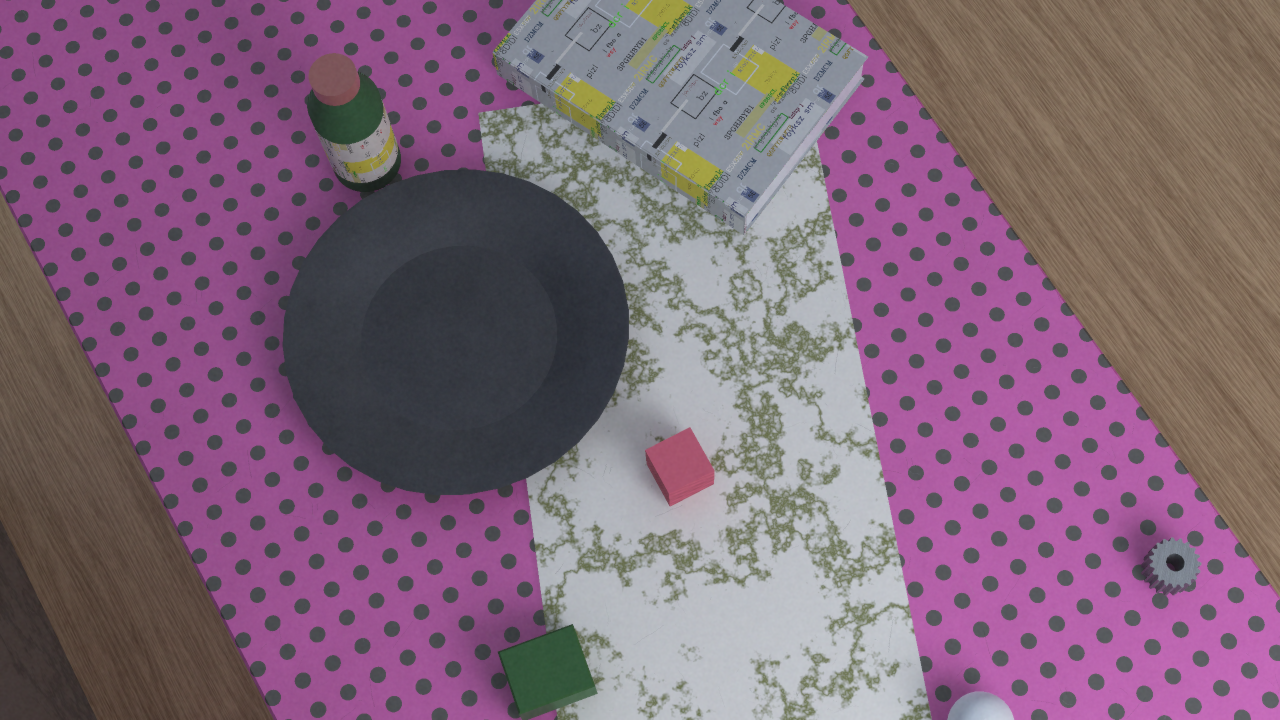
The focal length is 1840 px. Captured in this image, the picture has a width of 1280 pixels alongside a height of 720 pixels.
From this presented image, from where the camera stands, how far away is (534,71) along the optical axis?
1240mm

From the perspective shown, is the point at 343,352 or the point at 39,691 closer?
the point at 343,352

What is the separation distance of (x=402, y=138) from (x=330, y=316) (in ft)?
0.464

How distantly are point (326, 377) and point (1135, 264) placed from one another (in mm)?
1069

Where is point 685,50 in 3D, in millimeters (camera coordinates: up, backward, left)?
(209, -1242, -31)

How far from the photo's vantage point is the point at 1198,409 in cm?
190.6

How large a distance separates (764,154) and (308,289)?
1.027ft

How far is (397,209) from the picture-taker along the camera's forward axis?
122.7 centimetres

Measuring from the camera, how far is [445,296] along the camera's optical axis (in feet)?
3.996

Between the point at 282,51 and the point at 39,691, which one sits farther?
the point at 39,691

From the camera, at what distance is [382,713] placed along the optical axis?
3.718 feet

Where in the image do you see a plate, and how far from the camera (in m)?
(456,332), 1.209 m

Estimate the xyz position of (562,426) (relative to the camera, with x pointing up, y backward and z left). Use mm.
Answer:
(-42, -1173, 49)

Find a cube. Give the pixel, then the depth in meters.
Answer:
(680, 466), 1.145 meters

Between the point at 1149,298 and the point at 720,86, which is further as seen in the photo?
the point at 1149,298

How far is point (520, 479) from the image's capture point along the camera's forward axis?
3.795 ft

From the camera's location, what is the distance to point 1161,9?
6.768 ft

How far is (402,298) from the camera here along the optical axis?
121.9 centimetres

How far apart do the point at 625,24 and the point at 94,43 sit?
378mm
